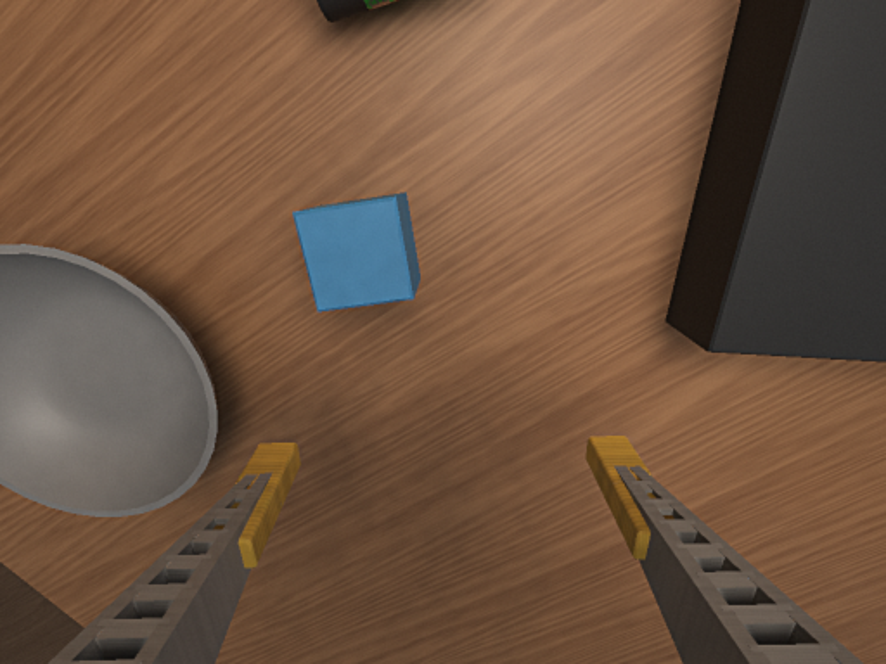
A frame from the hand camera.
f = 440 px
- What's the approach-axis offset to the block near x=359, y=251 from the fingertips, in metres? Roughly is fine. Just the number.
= 0.04
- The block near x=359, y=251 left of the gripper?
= Yes.
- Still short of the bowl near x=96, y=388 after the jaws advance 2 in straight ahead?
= Yes.
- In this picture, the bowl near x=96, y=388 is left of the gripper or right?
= left
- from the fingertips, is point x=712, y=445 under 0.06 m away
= No.
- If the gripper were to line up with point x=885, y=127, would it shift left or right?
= right
